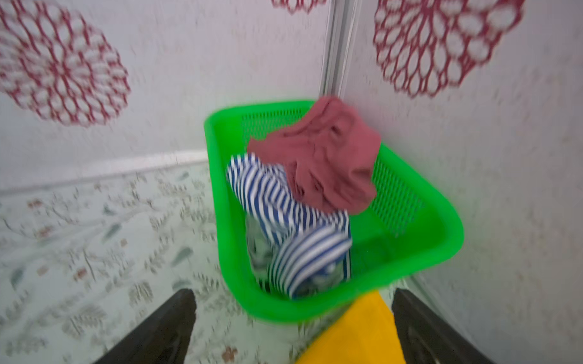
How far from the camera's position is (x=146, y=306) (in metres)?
0.251

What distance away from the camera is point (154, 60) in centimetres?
36.7

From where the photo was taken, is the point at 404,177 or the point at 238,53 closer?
the point at 404,177

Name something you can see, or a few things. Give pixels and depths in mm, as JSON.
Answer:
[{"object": "green basket", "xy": [218, 192], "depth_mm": 248}, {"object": "yellow cloth", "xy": [355, 341], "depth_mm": 221}]

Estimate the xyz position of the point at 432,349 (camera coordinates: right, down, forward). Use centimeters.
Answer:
(4.7, 5.2, 7.1)

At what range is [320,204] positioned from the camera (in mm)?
329

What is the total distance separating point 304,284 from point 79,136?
18.84 inches

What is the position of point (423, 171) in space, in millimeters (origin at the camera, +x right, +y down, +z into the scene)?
(195, -15, 313)

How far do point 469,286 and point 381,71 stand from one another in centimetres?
32.2

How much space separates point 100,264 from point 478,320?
49.1 cm

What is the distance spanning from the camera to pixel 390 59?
337mm

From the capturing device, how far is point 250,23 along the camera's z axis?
38.1cm

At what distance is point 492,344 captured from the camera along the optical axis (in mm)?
255

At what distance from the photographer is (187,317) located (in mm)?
92

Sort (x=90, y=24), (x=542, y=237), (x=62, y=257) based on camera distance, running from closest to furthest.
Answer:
(x=542, y=237) → (x=62, y=257) → (x=90, y=24)

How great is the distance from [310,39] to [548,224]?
0.435 m

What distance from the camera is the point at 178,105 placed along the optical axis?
42.1 cm

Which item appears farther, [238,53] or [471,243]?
[238,53]
